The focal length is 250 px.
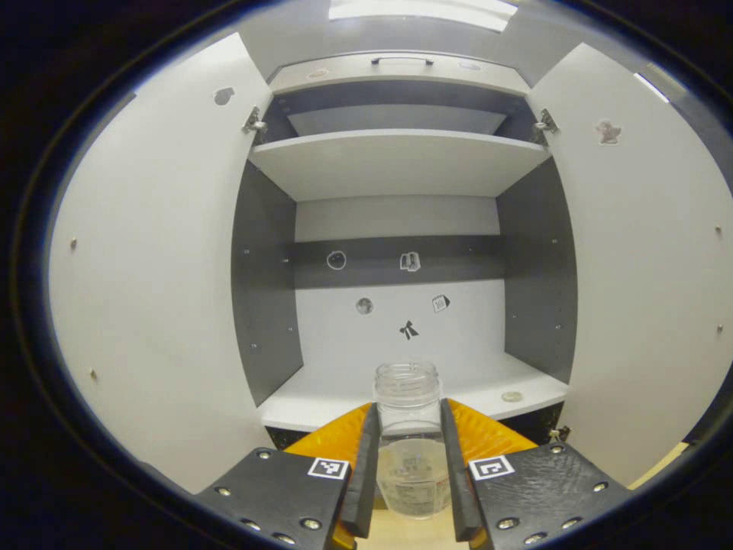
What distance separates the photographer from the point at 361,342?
1.819 ft

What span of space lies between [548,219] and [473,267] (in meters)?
0.236

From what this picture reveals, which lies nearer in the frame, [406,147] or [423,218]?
[406,147]

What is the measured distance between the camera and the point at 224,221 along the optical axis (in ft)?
0.918

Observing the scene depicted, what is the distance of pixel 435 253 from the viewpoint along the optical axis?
549 mm

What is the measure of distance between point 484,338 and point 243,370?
52.5 cm

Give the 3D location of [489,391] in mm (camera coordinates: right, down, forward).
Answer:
(206, 233, 340)

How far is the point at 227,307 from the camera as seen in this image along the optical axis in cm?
28.1

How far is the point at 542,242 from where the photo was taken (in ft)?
1.181

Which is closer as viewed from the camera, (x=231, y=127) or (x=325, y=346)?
(x=231, y=127)

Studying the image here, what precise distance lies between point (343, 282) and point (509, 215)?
429 millimetres

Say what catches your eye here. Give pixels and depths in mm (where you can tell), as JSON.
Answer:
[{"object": "cabinet", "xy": [397, 198], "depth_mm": 568}, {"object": "clear bottle", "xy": [408, 428]}]

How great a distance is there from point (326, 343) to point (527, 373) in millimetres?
454

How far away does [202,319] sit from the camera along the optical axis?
0.749ft

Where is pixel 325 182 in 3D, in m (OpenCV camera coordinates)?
(-0.094, -0.223, 0.485)

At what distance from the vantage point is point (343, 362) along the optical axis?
0.556 m

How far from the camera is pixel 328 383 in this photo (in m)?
0.462

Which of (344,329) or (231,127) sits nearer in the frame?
(231,127)
